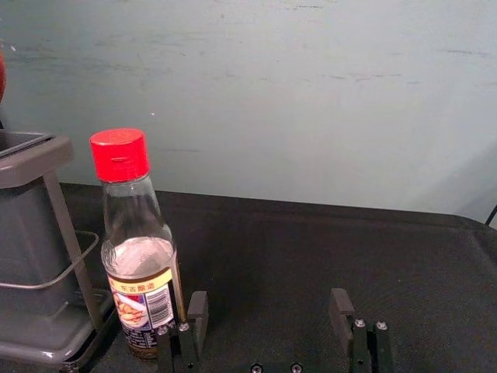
Tell me the width of the red cap at (119, 148) in the real world. Tell me briefly. 2.9 centimetres or so.
Which of the red cap at (119, 148) or the bottle is the shorter distance from the camera? Tell me briefly. The red cap, it seems.
